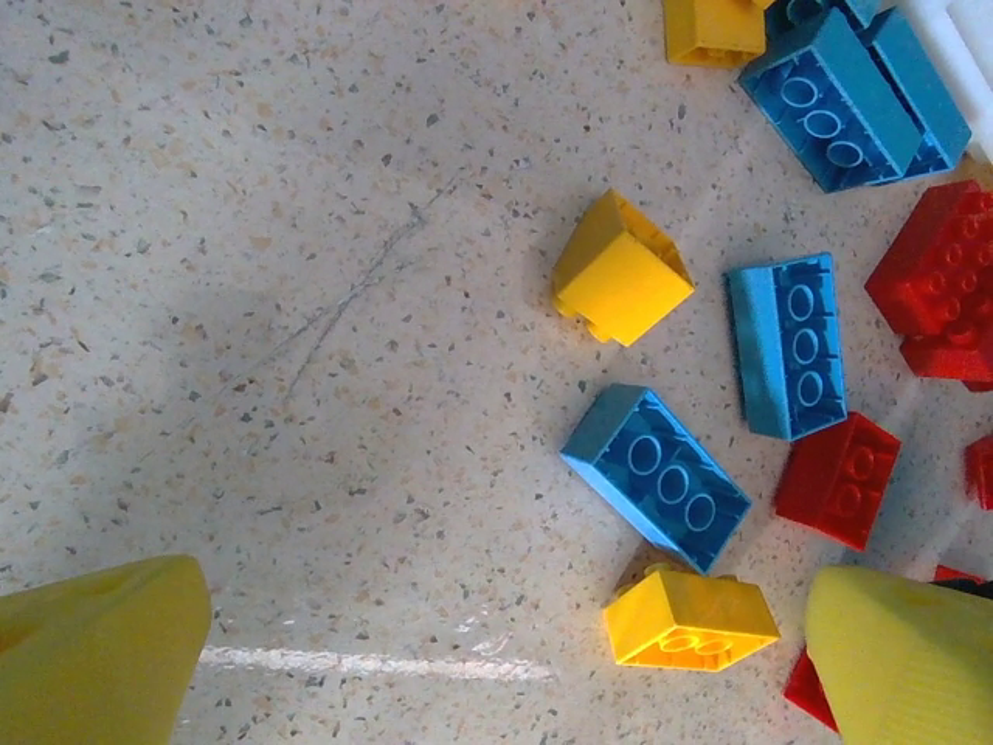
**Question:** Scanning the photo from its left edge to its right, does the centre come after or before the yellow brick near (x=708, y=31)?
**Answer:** before

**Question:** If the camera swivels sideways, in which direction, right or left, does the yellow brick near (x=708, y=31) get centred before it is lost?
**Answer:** right

